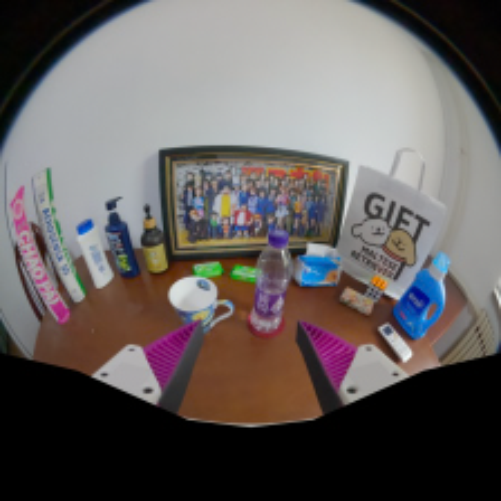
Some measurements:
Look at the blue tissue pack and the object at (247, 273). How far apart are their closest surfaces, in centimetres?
10.6
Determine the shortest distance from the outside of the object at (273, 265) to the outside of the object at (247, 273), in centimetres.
14.5
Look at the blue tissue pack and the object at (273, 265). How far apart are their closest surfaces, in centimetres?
13.7
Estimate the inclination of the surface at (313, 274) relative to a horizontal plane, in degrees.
67
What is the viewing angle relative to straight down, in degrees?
56
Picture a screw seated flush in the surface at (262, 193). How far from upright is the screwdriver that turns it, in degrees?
77
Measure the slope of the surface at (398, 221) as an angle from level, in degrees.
87
